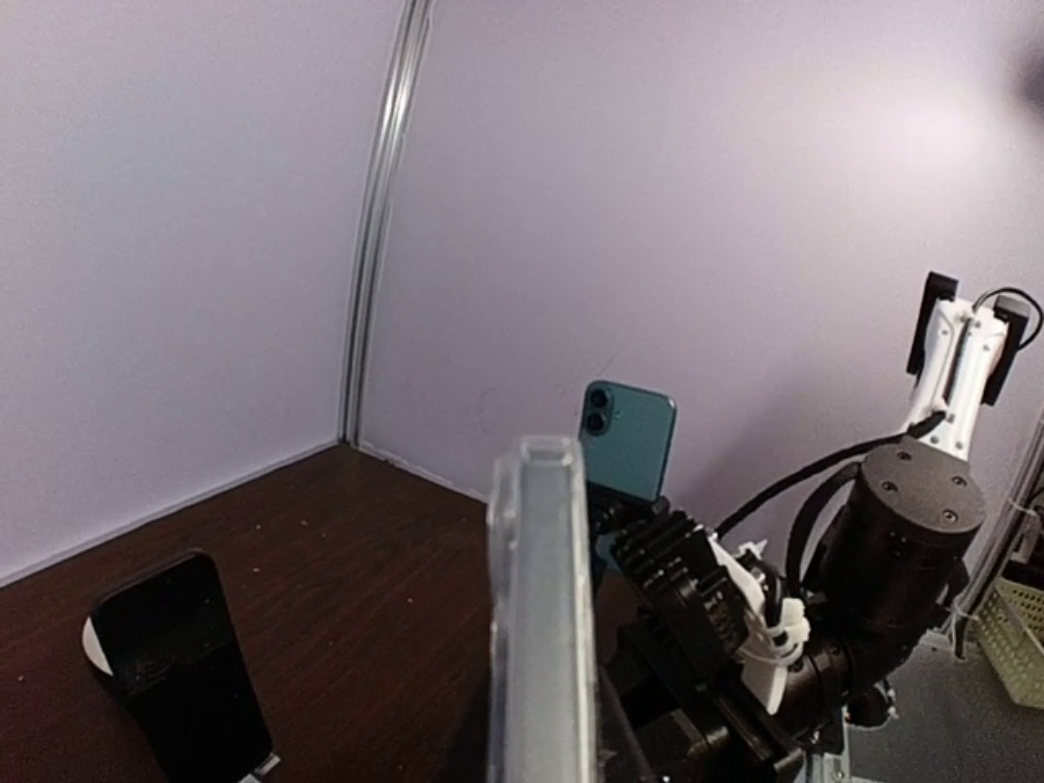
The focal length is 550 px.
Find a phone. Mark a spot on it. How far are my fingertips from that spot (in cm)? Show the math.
Where the fingertips would meet: at (542, 693), depth ≈ 9.3 cm
Phone: at (625, 420), depth ≈ 39.2 cm
Forward = object depth - fingertip depth = 39.2 - 9.3 = 29.9 cm
Right of the fingertips ≈ 6.3 cm
Down from the fingertips ≈ -4.5 cm
Distance = sqrt(forward^2 + right^2 + down^2) = sqrt(29.9^2 + 6.3^2 + (-4.5)^2) = 30.9 cm
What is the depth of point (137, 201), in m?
0.456
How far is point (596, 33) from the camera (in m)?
0.638
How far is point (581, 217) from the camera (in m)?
0.707
